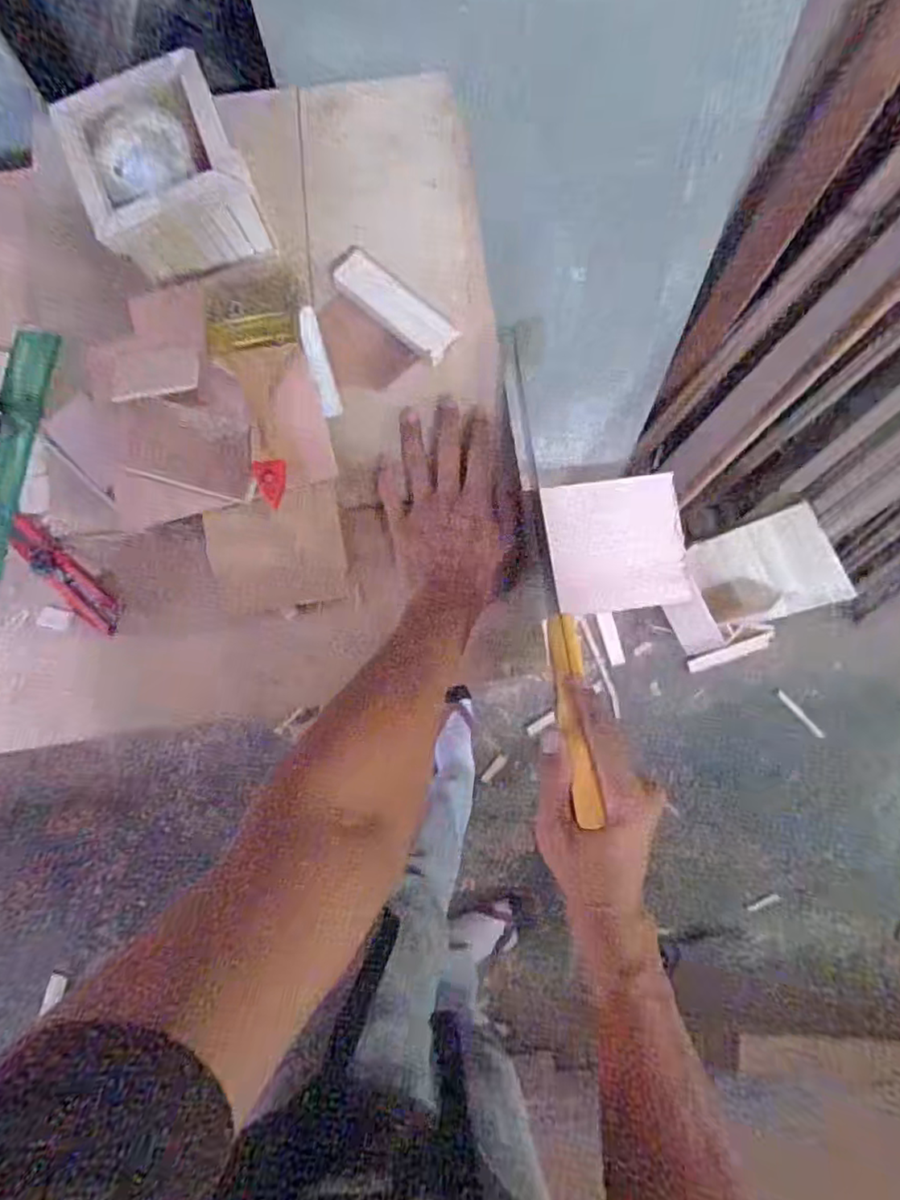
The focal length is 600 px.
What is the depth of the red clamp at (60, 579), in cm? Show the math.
Edge pixels: (13, 522), (116, 629)
Physical size parallel to the image plane ≈ 12.9 cm
Size in the image = √((116 − 13)² + (629 − 522)²) = 149 px
Depth = focal length × physical size / size in the image = 600 × 12.9 / 149 = 51.9 cm
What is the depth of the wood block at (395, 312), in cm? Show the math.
Edge pixels: (336, 260), (447, 350)
Physical size parallel to the image plane ≈ 12.3 cm
Size in the image = √((447 − 336)² + (350 − 260)²) = 143 px
Depth = focal length × physical size / size in the image = 600 × 12.3 / 143 = 51.6 cm
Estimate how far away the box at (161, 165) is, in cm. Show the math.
Edge pixels: (120, 74), (200, 275)
Physical size parallel to the image plane ≈ 17.0 cm
Size in the image = √((200 − 120)² + (275 − 74)²) = 216 px
Depth = focal length × physical size / size in the image = 600 × 17.0 / 216 = 47.2 cm
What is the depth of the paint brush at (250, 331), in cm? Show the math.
Edge pixels: (275, 263), (273, 505)
Physical size parallel to the image plane ≈ 18.8 cm
Size in the image = √((275 − 273)² + (505 − 263)²) = 242 px
Depth = focal length × physical size / size in the image = 600 × 18.8 / 242 = 46.6 cm
